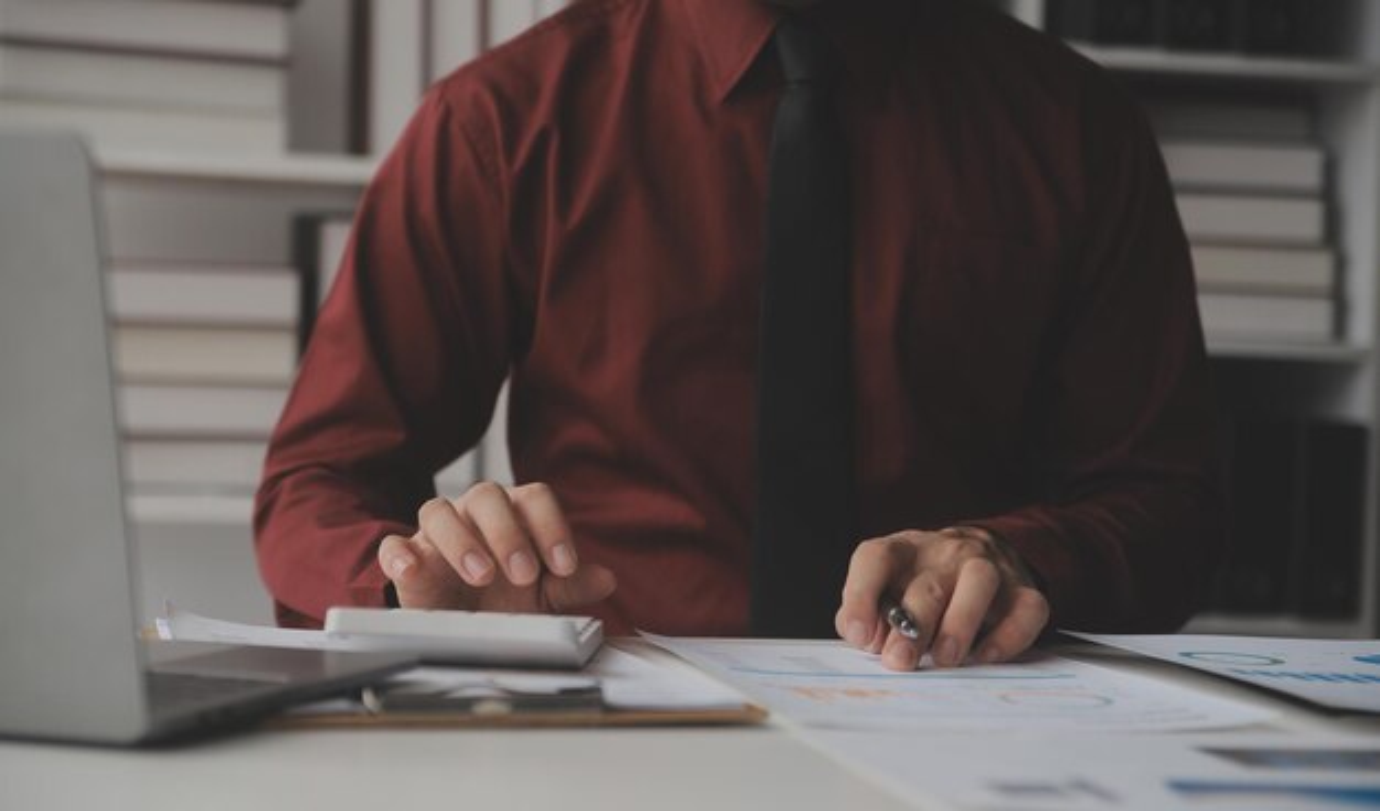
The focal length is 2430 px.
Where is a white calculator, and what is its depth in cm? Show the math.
Location: (470, 635)
Endpoints: (327, 626), (600, 644)
Span in the image = √((600 − 327)² + (644 − 626)²) = 274 px
Real span ≈ 12.8 cm
Depth = focal length × real span / span in the image = 2430 × 12.8 / 274 = 113.5 cm
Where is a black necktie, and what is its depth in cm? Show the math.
Location: (805, 355)
Endpoints: (801, 633), (810, 29)
Span in the image = √((810 − 801)² + (633 − 29)²) = 604 px
Real span ≈ 39.3 cm
Depth = focal length × real span / span in the image = 2430 × 39.3 / 604 = 158.1 cm
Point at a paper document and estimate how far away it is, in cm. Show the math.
Location: (951, 693)
Endpoints: (651, 640), (1268, 715)
Span in the image = √((1268 − 651)² + (715 − 640)²) = 622 px
Real span ≈ 28.7 cm
Depth = focal length × real span / span in the image = 2430 × 28.7 / 622 = 112.1 cm
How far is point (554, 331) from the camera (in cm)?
165.8
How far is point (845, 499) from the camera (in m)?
1.567
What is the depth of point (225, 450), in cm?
211.4
